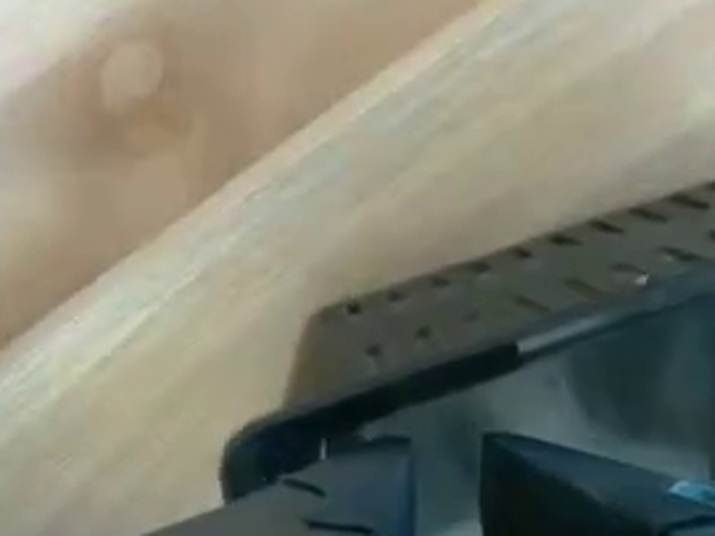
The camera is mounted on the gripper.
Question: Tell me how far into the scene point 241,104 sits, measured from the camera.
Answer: Close to 7.2 in.

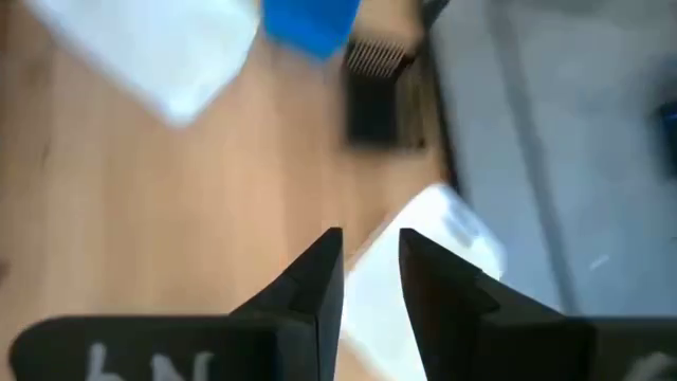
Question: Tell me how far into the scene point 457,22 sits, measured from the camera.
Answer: Close to 61.4 in.

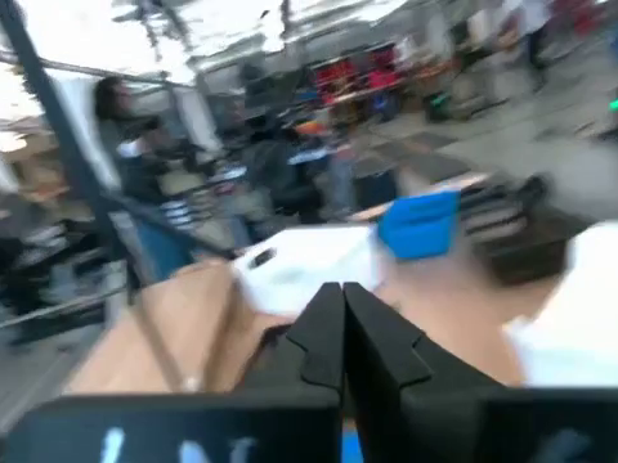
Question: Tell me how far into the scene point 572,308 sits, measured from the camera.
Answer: Close to 14.3 in.

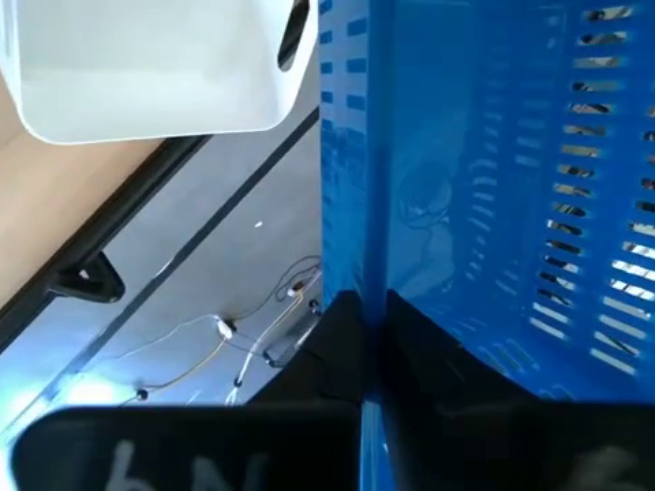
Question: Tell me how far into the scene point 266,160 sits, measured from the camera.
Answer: Close to 57.8 in.

